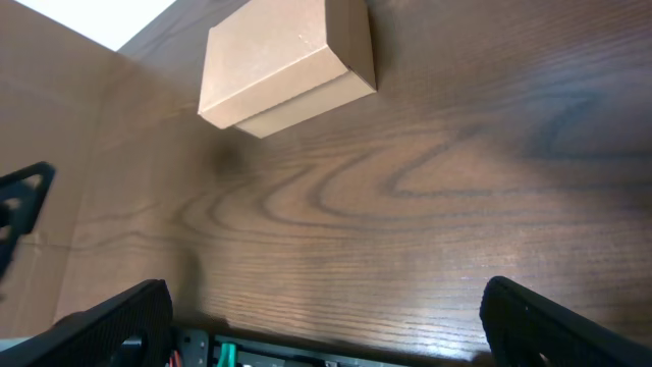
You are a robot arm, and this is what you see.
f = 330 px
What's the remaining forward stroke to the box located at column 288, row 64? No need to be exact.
About 11 inches.
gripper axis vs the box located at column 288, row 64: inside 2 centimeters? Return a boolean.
False
